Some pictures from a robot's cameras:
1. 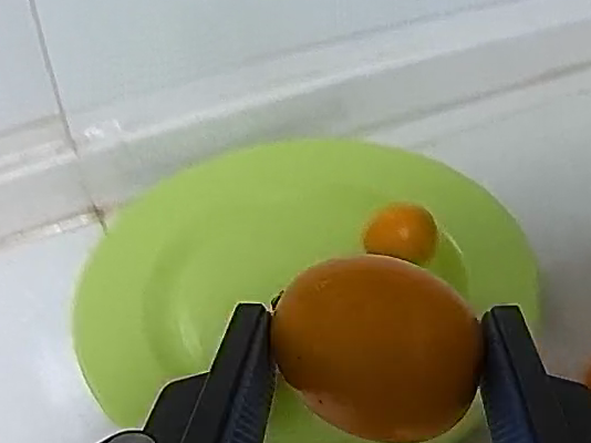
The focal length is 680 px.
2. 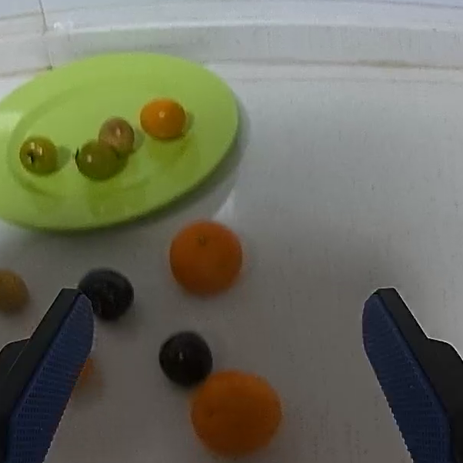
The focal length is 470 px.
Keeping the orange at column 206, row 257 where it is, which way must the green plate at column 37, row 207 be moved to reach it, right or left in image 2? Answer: right
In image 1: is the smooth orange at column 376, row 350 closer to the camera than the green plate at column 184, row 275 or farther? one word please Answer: closer
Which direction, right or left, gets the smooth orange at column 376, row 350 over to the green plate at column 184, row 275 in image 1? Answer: left
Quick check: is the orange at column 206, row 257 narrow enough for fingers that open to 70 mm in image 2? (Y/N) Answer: Y
